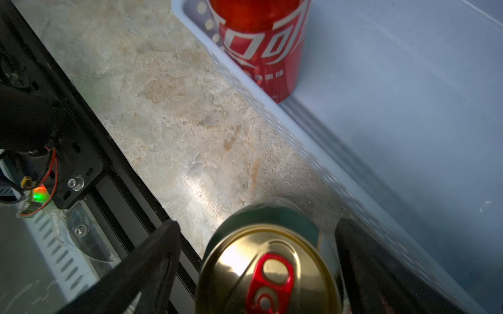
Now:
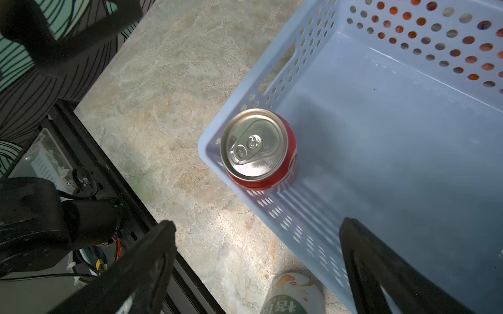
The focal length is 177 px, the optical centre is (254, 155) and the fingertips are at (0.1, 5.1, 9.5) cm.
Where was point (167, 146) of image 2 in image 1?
[133, 47]
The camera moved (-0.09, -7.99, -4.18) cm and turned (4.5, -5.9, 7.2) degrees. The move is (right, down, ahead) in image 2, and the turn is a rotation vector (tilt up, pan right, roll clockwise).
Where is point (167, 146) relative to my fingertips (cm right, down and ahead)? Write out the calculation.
Same point in image 1: (133, 47)
Lens distortion: small, but non-square pixels can throw off triangulation
Estimated depth ≈ 30.1 cm
Right of the camera ≈ -15.0 cm
Down from the camera ≈ -1.4 cm
Offset = (right, down, depth) − fingertips = (-15.0, -1.4, 30.1) − (0.1, 5.1, 9.5) = (-15.1, -6.5, 20.6) cm
Is that point where the fingertips would close? no
